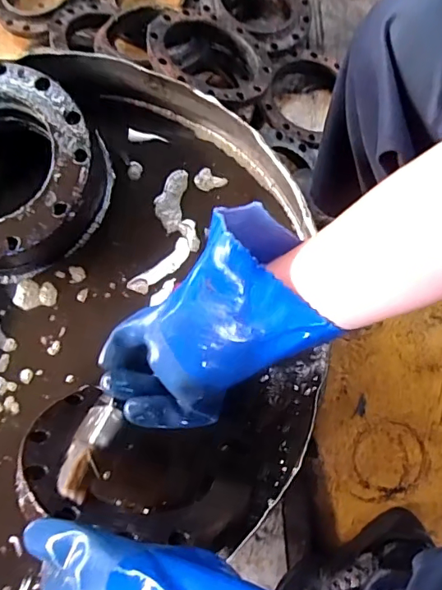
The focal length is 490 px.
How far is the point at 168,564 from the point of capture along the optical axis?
303 mm

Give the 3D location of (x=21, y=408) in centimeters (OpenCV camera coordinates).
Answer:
(-19.0, 11.9, 51.0)

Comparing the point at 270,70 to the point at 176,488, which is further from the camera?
the point at 270,70

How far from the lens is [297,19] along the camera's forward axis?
91.4 centimetres

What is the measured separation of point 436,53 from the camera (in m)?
0.375

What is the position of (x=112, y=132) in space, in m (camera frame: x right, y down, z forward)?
(-0.111, -0.174, 0.585)

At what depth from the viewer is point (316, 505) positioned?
0.731 meters

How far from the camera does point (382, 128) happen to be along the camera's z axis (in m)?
0.415

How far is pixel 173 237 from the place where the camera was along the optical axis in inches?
21.22

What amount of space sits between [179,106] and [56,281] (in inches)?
8.98

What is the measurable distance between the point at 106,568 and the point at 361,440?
0.536 meters

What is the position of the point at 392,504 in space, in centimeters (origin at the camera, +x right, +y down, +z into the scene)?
(27.8, 33.8, 71.4)

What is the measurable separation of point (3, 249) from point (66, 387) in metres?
0.142

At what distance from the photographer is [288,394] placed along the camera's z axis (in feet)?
1.521

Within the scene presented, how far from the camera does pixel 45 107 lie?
0.532 metres

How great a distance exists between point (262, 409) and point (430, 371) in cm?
44.4

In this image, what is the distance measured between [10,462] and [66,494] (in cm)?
14.4

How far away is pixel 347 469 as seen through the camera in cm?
74.1

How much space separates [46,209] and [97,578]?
33.6cm
